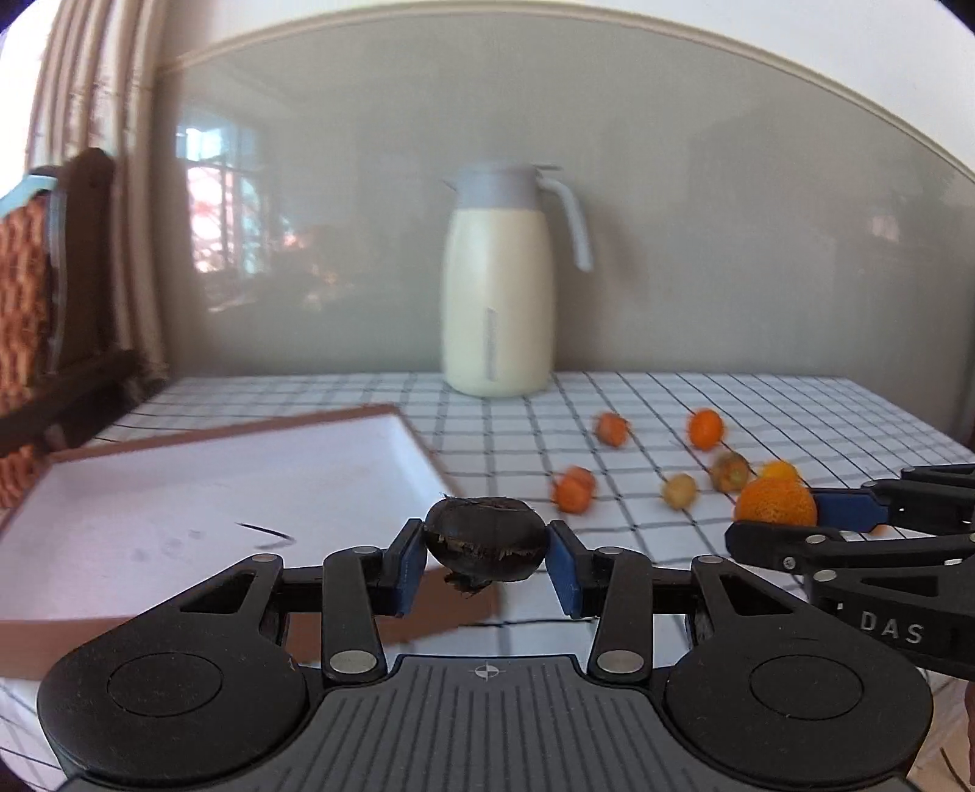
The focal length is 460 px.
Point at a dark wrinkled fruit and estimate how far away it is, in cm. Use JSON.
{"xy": [485, 540], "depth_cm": 13.1}
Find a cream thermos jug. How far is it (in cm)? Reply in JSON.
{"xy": [499, 268], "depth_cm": 47.9}
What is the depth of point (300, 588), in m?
0.089
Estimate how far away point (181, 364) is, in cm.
64.7
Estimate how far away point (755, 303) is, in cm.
63.6
